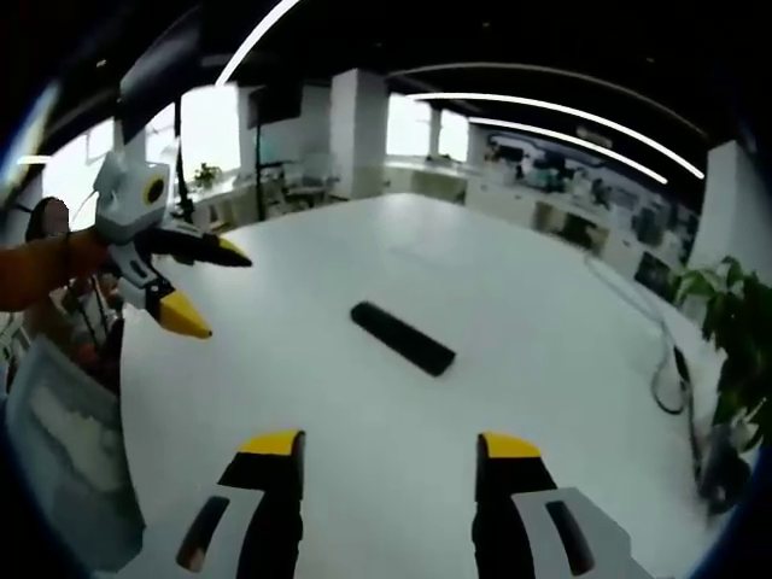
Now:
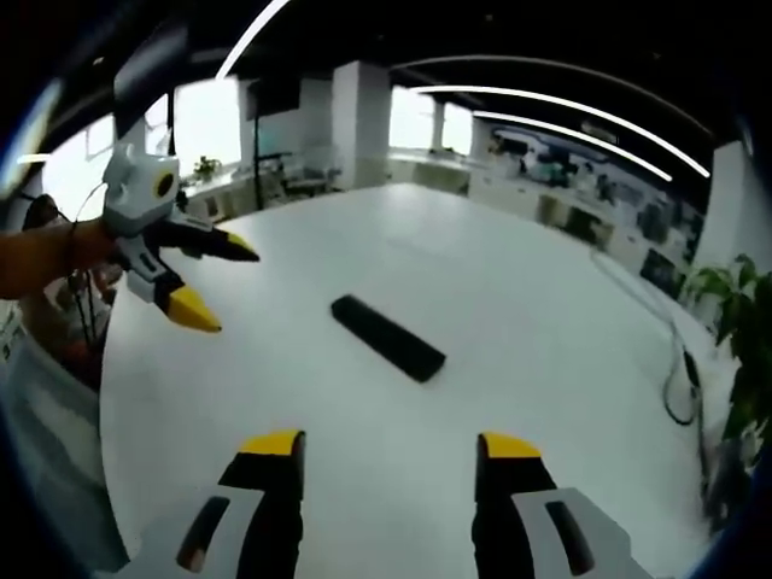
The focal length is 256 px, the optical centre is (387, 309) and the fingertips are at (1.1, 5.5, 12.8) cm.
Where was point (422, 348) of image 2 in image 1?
[433, 346]
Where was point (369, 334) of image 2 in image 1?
[386, 335]
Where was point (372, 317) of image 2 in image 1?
[386, 320]
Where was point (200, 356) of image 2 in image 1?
[207, 360]
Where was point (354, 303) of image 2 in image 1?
[370, 308]
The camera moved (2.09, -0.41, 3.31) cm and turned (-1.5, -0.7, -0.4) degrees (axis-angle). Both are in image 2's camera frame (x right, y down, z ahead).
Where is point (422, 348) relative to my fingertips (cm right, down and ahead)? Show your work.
Same point in image 1: (433, 346)
Lens distortion: small
Corrected for the turn = (433, 346) rotated by (1.5, 0.7, 0.4) degrees = (436, 340)
Shift in x = 436 − 422 = 14 px
Pixels from centre = 436 − 387 = 49 px
Depth = (focal length × move right − pixels from centre × move ahead) ÷ shift = (256 × 2.09 − 49 × 3.31) ÷ 14 = (535.04 − 162.19) ÷ 14 = 372.85 ÷ 14 = 26.6 cm
Right of the camera ≈ 3.6 cm
Down from the camera ≈ 4.2 cm
Offset = (right, down, depth) − fingertips = (3.6, 4.2, 26.6) − (1.1, 5.5, 12.8) = (2.5, -1.3, 13.8) cm
Would closing now pinch that exact spot? no
